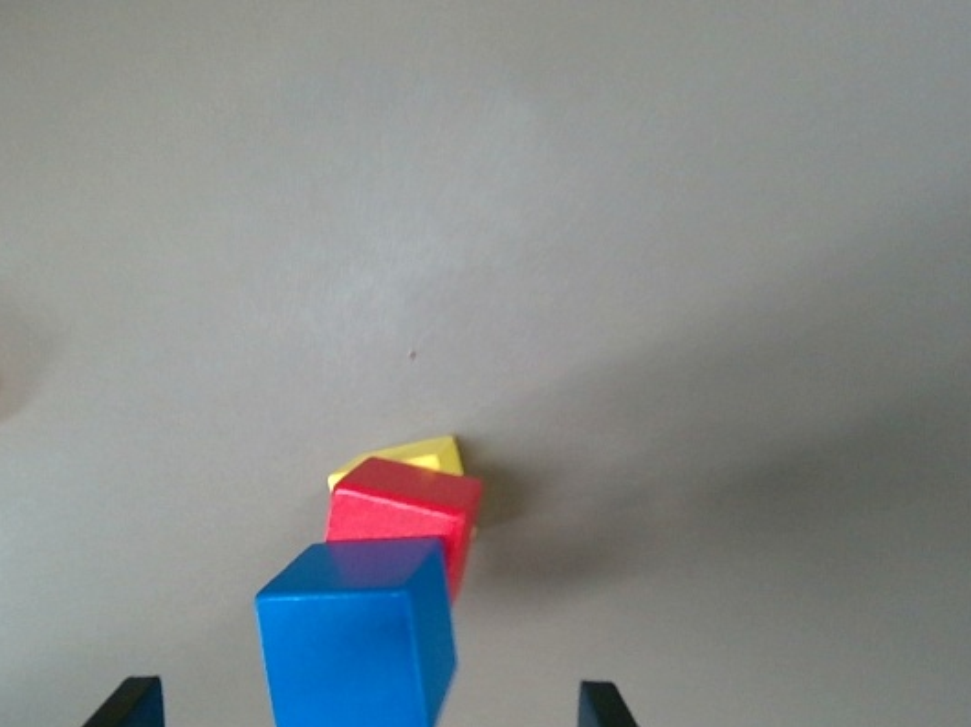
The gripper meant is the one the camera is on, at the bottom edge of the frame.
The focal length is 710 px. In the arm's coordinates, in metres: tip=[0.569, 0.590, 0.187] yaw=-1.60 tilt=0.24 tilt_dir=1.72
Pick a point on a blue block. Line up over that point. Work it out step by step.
Blue block: at (354, 618)
Spot straight below the gripper: (427, 615)
Error right in the picture ≈ -0.020 m
Error up in the picture ≈ 0.001 m
Picture right, in the arm's axes = (cos(yaw), sin(yaw)) = (cos(-1.60), sin(-1.60)) = (-0.029, -1.000)
Picture up, in the arm's axes = (-sin(yaw), cos(yaw)) = (1.000, -0.029)
Move = error right × picture right + error up × picture up = -0.020 × (-0.029, -1.000) + 0.001 × (1.000, -0.029) = (0.002, 0.020) m
Target = tip + move = (0.569, 0.590) + (0.002, 0.020) = (0.571, 0.610) m
Length of the move = √(0.002² + 0.020²) = 0.02010 m
Already lined up (within 0.02 m)? 0.02010 ≥ 0.02, so no
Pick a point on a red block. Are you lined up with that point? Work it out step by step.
Red block: at (391, 499)
Spot straight below the gripper: (427, 615)
Error right in the picture ≈ -0.022 m
Error up in the picture ≈ 0.025 m
Picture right, in the arm's axes = (cos(yaw), sin(yaw)) = (cos(-1.60), sin(-1.60)) = (-0.029, -1.000)
Picture up, in the arm's axes = (-sin(yaw), cos(yaw)) = (1.000, -0.029)
Move = error right × picture right + error up × picture up = -0.022 × (-0.029, -1.000) + 0.025 × (1.000, -0.029) = (0.026, 0.021) m
Target = tip + move = (0.569, 0.590) + (0.026, 0.021) = (0.595, 0.611) m
Length of the move = √(0.026² + 0.021²) = 0.033 m
Lined up (within 0.02 m)? 0.033 ≥ 0.02, so no
